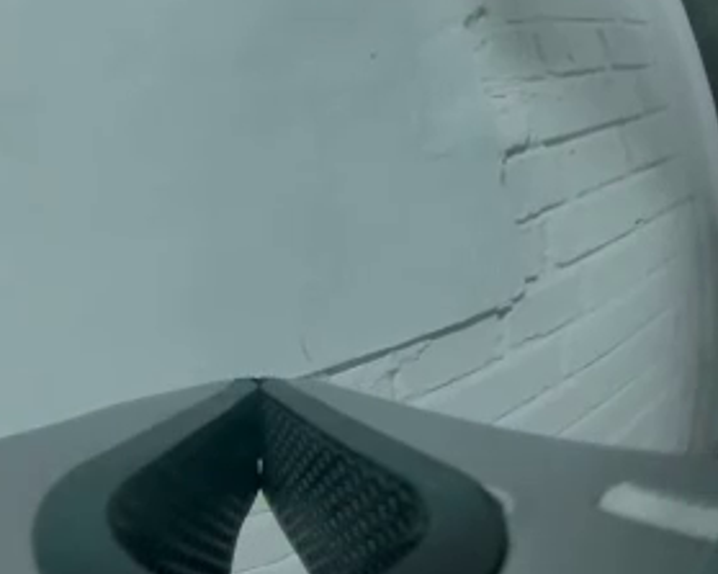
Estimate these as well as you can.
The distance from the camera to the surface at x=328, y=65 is 26.5 cm.
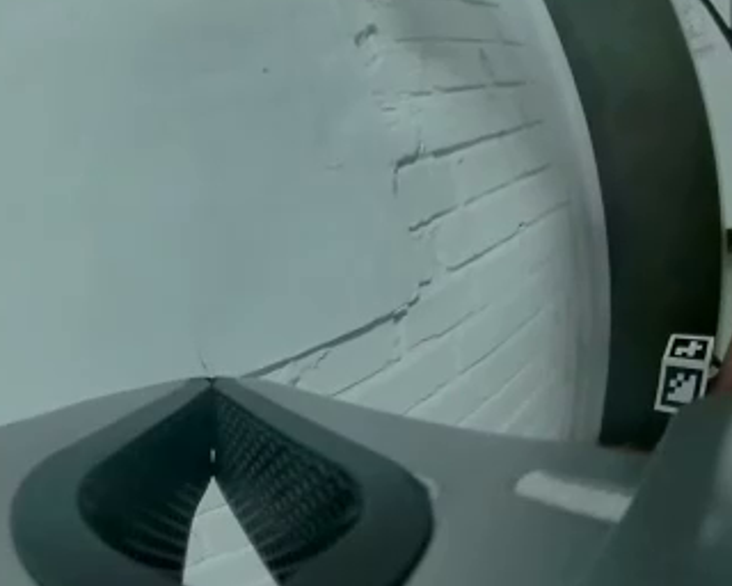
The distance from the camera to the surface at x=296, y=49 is 24.6 cm.
